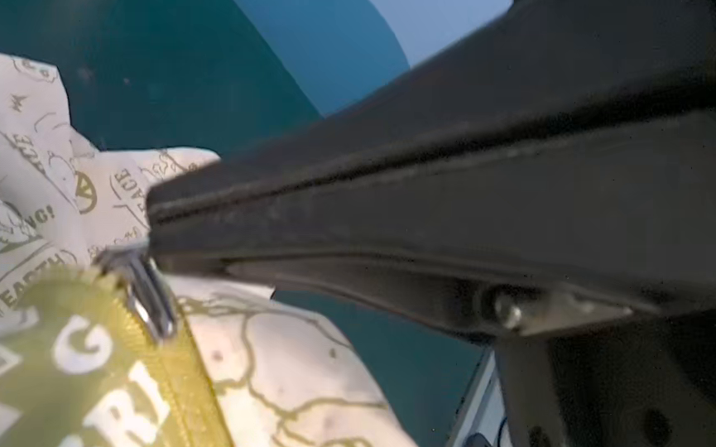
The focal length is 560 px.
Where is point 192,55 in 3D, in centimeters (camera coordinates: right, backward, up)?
(-16.3, -53.4, 15.1)

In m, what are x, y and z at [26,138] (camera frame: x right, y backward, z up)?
(-0.196, -0.300, 0.048)

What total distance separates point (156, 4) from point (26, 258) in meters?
0.347

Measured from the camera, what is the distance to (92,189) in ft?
1.159

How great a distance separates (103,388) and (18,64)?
0.335m

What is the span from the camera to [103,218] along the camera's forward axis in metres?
0.347

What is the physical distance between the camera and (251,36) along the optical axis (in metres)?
0.632

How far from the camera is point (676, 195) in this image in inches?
3.02

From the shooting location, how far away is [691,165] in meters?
0.078

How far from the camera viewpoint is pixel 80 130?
1.259 ft

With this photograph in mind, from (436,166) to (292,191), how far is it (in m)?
0.022

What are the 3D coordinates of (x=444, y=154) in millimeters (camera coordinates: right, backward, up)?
(11, -87, 9)

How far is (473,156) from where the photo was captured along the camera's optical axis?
8.5 cm

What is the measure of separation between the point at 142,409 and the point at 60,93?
0.331m

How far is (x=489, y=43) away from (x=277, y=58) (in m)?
0.604

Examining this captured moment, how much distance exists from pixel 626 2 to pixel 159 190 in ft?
0.239

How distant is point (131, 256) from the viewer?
99mm

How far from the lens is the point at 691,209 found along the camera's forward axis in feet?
0.249
